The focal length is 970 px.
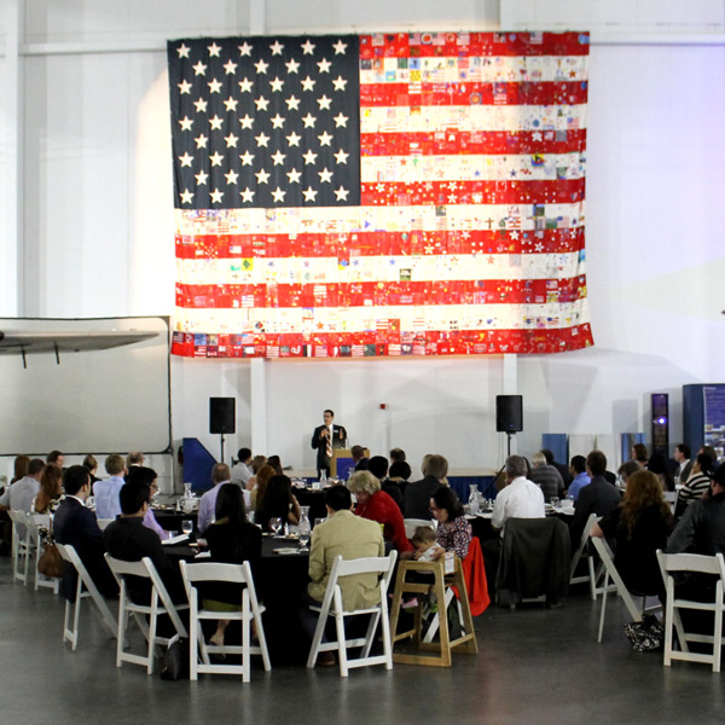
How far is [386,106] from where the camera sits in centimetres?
1343

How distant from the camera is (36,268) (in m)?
14.2

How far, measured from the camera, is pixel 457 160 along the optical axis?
13.4 m

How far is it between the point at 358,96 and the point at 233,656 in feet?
30.4

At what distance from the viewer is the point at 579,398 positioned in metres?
13.8

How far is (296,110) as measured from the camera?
1358 cm

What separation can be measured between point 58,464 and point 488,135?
719 centimetres

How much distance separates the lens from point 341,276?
44.0 feet

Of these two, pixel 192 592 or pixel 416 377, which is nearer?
pixel 192 592

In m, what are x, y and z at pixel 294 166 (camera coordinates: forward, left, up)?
(13.56, 0.95, 2.75)

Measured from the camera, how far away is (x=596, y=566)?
8.30 metres

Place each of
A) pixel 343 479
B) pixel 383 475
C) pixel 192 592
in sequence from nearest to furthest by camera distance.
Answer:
pixel 192 592, pixel 383 475, pixel 343 479

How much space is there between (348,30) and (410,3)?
97 centimetres

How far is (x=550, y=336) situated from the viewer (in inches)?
529

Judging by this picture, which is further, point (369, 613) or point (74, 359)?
point (74, 359)

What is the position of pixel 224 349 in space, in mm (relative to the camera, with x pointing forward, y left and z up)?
(13578, 1937, 178)

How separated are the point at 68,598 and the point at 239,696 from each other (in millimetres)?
1889

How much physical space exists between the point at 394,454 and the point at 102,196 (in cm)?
691

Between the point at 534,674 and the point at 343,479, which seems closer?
the point at 534,674

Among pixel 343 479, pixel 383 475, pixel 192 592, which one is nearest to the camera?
pixel 192 592

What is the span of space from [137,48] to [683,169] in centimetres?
803

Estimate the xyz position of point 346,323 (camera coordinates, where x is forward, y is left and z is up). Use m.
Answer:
(13.45, 0.23, 0.54)

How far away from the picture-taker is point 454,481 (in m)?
12.6
